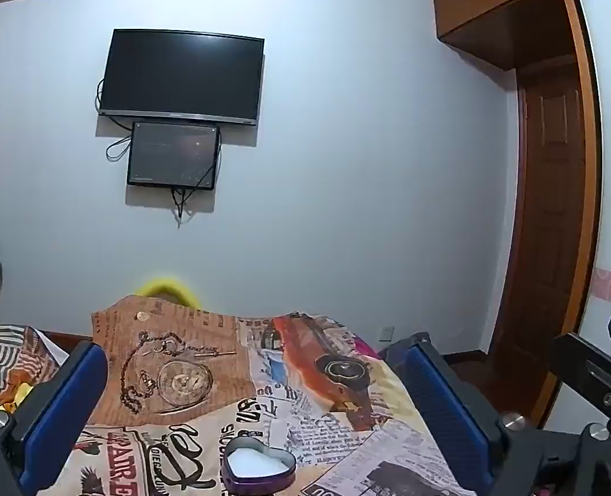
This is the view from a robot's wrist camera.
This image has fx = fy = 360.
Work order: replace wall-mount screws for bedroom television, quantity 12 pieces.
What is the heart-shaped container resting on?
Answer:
The heart-shaped container is on the printed fabric cover.
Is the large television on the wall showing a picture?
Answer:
No, its screen is dark.
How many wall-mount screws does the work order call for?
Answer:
12 pieces
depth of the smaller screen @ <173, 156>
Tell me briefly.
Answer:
Approximately 144cm.
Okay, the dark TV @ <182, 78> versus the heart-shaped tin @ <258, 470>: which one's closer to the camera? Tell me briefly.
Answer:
The closer one is the heart-shaped tin.
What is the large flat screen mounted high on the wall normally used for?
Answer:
Watching shows and videos
